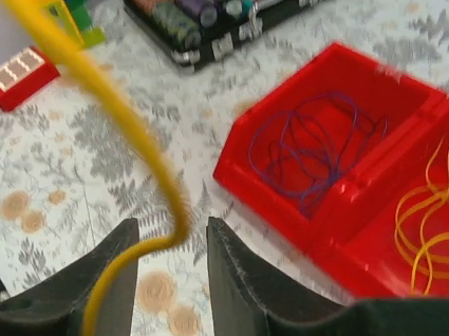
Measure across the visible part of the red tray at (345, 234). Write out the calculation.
Physical span ≈ 18.0 cm
Edges: (293, 243), (424, 84)
Span in pixels = √((424 - 293)² + (243 - 84)²) = 206 px
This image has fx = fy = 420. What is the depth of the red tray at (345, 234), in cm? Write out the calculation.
Depth = focal length × physical span / span in pixels = 420 × 18.0 / 206 = 36.7 cm
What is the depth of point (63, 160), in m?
0.52
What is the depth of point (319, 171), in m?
0.42
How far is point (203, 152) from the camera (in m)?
0.47
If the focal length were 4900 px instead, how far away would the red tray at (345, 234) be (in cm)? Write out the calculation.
Depth = focal length × physical span / span in pixels = 4900 × 18.0 / 206 = 428.2 cm
